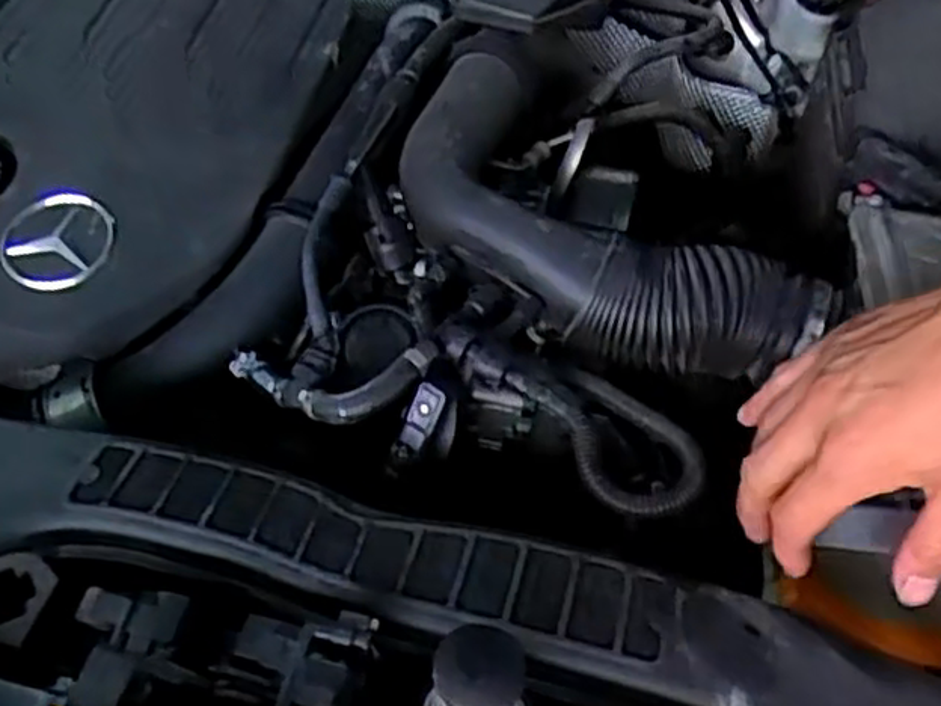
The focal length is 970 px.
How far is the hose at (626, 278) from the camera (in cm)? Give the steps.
Edges: (425, 104), (767, 367)
True size ≈ 26.7 cm
Size in the image = √((767 - 425)² + (367 - 104)²) = 431 px
Distance from the camera = focal length × true size / size in the image = 970 × 26.7 / 431 = 60.1 cm
